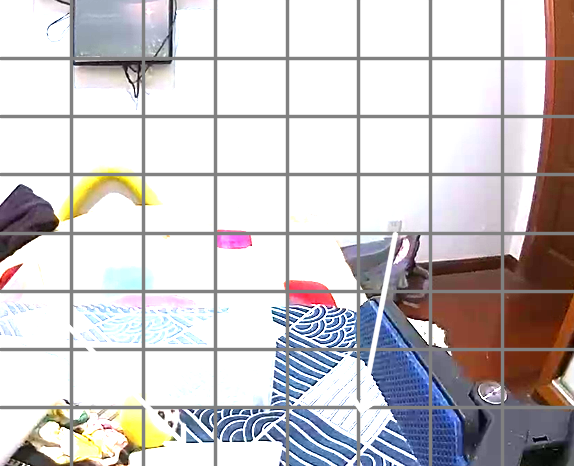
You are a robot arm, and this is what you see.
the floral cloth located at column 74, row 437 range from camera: 242 mm
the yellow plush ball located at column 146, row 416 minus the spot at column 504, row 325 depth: -1498 mm
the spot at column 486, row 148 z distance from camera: 2016 mm
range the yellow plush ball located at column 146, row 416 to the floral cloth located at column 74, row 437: 55 mm
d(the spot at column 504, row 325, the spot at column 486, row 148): 857 mm
